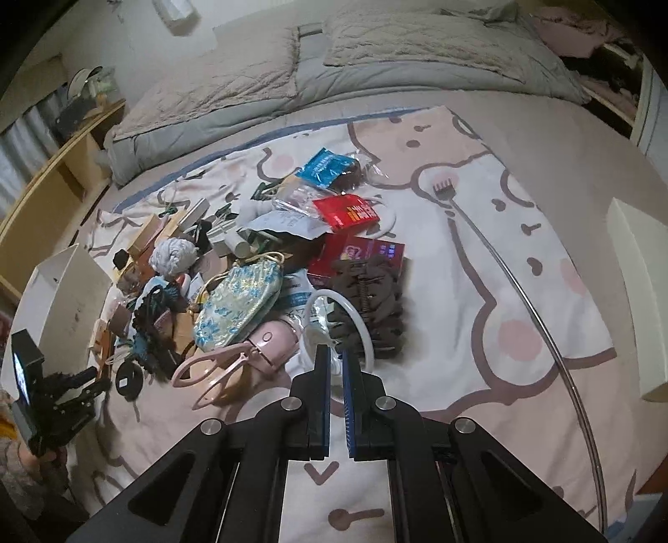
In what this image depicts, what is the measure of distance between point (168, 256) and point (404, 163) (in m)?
0.357

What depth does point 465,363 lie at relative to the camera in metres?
0.189

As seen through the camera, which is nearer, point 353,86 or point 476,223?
point 476,223

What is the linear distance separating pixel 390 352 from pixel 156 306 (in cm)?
25.0

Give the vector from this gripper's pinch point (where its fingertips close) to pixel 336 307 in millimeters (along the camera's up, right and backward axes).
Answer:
(22, -1, -61)

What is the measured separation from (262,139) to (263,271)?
1.227 ft

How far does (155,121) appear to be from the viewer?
1.805 ft

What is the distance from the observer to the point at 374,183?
1.111 feet

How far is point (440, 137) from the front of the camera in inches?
14.59

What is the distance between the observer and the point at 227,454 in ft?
0.202

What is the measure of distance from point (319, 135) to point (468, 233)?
317 mm

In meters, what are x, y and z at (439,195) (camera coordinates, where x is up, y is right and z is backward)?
(0.118, 0.133, -0.298)

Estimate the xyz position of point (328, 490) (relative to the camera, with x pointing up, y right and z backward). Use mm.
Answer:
(-157, -6, -155)

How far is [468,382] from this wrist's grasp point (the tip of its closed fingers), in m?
0.124

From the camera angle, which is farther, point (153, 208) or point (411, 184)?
point (153, 208)

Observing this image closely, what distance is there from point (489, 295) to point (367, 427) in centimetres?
20.1

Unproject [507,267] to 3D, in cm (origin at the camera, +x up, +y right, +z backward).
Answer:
(2.0, 17.5, -22.1)

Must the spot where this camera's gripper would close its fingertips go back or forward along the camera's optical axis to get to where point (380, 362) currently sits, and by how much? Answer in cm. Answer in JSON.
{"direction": "forward", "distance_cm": 7.9}

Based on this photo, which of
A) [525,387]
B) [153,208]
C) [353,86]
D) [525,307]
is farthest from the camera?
[353,86]

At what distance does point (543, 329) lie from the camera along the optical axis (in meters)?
0.180

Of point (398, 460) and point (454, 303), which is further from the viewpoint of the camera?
point (454, 303)

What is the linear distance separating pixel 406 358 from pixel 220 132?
2.551 ft

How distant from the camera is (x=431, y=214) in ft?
0.934

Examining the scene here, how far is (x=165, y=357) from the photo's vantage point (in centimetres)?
21.7

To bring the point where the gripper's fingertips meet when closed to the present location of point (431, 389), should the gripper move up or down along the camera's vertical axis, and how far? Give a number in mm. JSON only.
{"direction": "down", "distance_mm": 45}

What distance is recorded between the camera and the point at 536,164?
0.307 metres

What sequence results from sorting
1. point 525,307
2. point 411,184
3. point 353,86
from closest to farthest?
point 525,307 < point 411,184 < point 353,86
